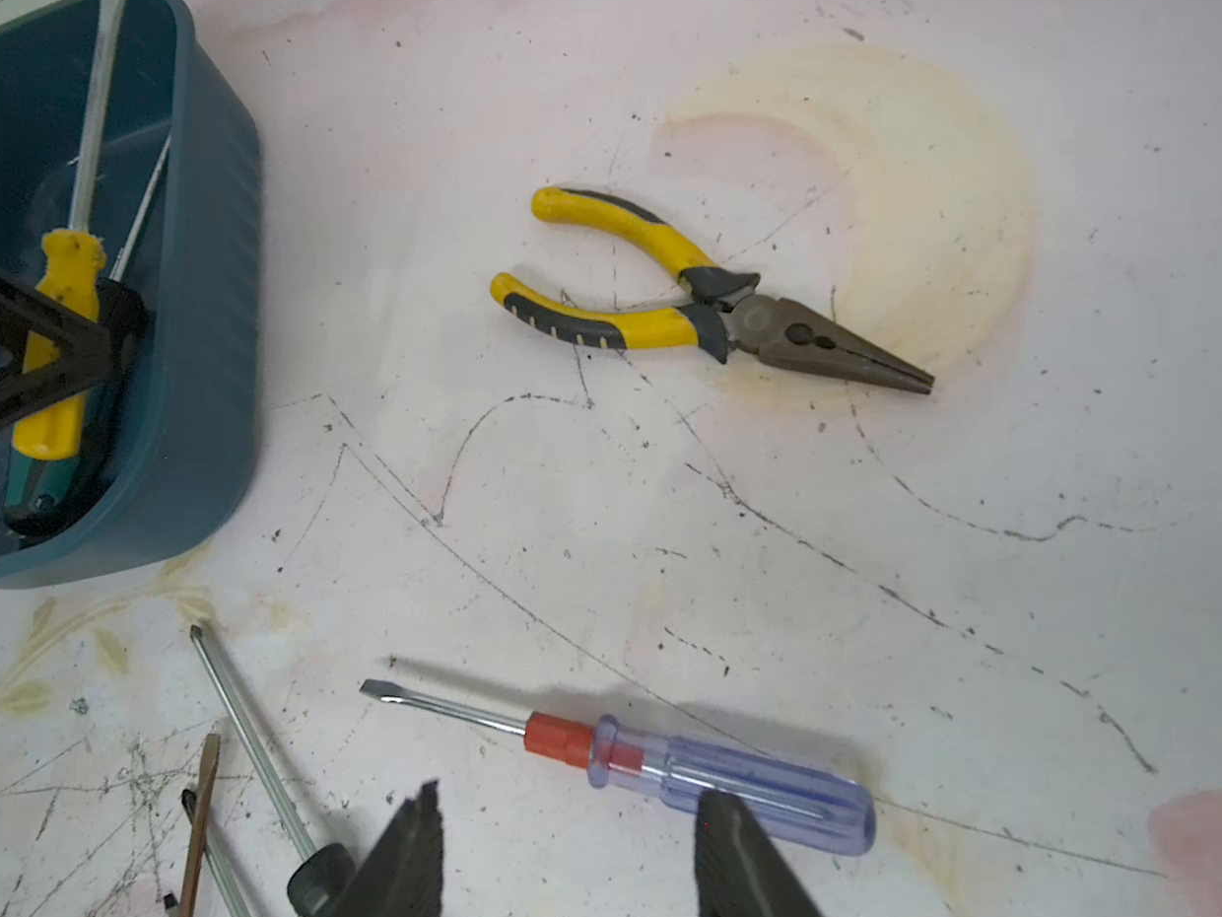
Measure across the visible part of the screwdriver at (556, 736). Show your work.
Physical size ≈ 16.5 cm
Edge pixels: (362, 683), (875, 825)
Size in pixels = √((875 − 362)² + (825 − 683)²) = 532 px
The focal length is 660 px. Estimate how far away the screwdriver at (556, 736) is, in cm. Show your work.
Distance from the camera = focal length × physical size ÷ size in pixels = 660 × 16.5 ÷ 532 = 20.5 cm
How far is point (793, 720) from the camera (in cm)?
20.8
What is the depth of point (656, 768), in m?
0.20
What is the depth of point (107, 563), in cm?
25.3
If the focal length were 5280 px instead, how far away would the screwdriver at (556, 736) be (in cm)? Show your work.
Distance from the camera = focal length × physical size ÷ size in pixels = 5280 × 16.5 ÷ 532 = 163.8 cm
